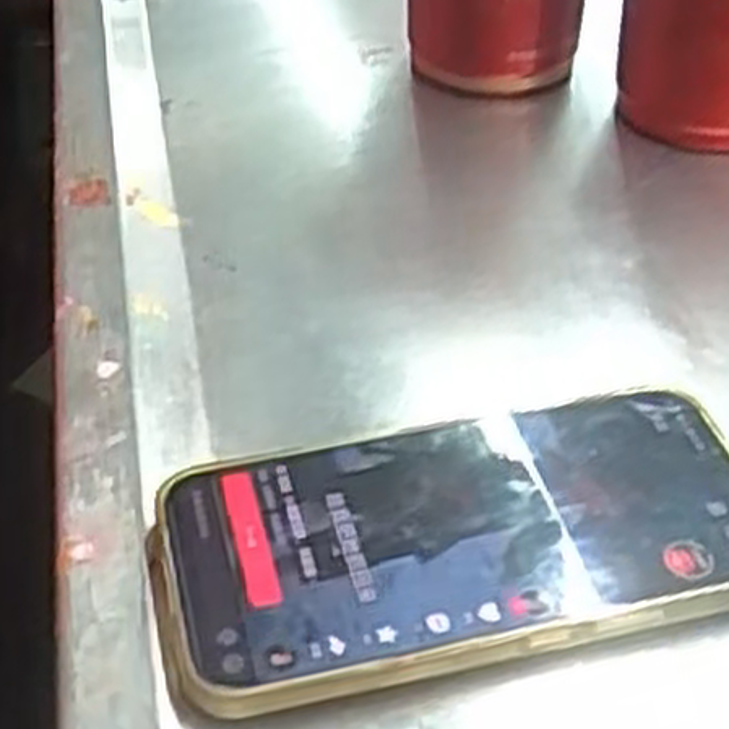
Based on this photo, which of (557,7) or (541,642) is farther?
(557,7)

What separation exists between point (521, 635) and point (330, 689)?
4.7cm

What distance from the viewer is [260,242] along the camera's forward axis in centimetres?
46.2

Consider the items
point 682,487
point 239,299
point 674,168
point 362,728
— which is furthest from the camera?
point 674,168

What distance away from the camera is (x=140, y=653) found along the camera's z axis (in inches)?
12.68

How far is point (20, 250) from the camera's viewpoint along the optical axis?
3.570 ft

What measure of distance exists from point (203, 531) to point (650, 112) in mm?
268

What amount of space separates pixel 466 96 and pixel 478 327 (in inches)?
6.31

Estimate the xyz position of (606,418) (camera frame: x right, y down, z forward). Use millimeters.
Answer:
(69, 15, 370)

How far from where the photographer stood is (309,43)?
148.9 centimetres

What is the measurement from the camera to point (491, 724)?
315 mm

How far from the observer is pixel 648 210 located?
476mm

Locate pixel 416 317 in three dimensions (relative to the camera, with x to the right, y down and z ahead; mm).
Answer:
(17, -16, 427)

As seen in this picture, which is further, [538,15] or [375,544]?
[538,15]

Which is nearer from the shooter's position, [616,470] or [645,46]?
[616,470]

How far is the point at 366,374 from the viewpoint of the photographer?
0.403 metres

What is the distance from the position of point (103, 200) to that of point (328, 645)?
22.7 cm

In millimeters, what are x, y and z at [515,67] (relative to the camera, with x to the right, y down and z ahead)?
(64, -126, 536)

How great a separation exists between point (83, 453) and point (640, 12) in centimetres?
29.9

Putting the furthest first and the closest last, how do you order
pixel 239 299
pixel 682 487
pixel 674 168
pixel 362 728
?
pixel 674 168, pixel 239 299, pixel 682 487, pixel 362 728

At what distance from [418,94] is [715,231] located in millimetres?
153

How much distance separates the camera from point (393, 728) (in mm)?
309

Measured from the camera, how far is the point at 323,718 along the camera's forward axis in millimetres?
310
